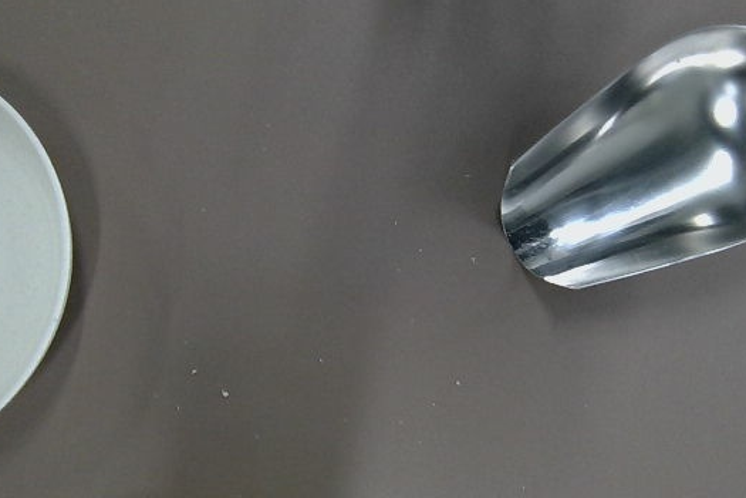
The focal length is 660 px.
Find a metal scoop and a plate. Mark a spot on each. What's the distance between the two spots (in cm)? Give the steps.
Metal scoop: pixel (704, 148), depth: about 30.6 cm
Plate: pixel (2, 224), depth: about 33.5 cm
Difference across the image: about 34.6 cm
Depth difference = 33.5 - 30.6 = 2.9 cm
Straight-line distance = sqrt(difference across the image^2 + depth difference^2) = sqrt(34.6^2 + 2.9^2) = 34.7 cm
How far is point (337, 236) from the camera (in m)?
0.336
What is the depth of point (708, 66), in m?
0.301
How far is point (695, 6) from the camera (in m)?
0.336
